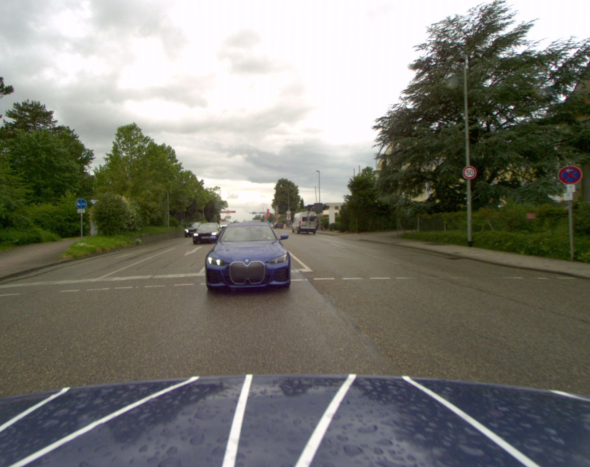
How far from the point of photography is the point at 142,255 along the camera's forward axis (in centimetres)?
1487

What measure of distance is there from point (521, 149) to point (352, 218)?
640 inches

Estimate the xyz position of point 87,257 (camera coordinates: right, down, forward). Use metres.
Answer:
(-10.27, 1.20, 13.66)

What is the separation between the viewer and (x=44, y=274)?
32.3ft

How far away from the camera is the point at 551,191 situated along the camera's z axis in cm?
1645

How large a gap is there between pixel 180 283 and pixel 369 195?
26.0m

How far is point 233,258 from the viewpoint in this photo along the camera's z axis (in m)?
6.16

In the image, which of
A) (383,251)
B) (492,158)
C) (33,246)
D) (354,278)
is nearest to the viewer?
(354,278)

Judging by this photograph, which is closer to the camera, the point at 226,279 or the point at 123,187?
the point at 226,279

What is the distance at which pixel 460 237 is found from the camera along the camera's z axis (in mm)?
16426

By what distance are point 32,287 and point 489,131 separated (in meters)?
25.9

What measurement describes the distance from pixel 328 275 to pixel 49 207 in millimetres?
34820

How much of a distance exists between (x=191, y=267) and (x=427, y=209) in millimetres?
17227

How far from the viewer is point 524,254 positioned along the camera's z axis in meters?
12.8

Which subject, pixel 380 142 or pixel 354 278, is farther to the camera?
pixel 380 142

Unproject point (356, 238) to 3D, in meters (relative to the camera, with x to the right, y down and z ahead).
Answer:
(4.86, 0.38, 26.77)

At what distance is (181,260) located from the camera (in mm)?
12297

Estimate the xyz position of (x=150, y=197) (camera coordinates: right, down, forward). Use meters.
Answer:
(-12.67, -3.16, 24.87)

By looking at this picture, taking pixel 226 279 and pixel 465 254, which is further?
pixel 465 254

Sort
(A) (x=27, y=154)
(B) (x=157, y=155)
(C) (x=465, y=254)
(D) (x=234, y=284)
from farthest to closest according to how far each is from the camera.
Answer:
1. (A) (x=27, y=154)
2. (B) (x=157, y=155)
3. (C) (x=465, y=254)
4. (D) (x=234, y=284)

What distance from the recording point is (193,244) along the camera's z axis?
68.9ft

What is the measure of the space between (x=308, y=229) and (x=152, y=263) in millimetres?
23272

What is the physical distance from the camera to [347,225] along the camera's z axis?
110ft
